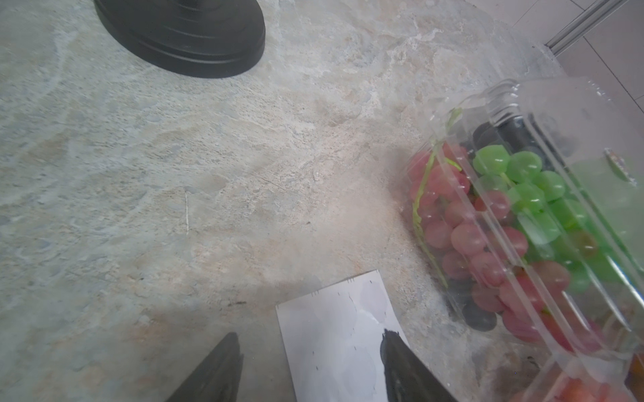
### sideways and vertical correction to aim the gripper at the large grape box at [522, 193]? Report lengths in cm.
12.7 right, then 3.5 up

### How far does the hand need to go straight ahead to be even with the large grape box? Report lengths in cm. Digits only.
6.4

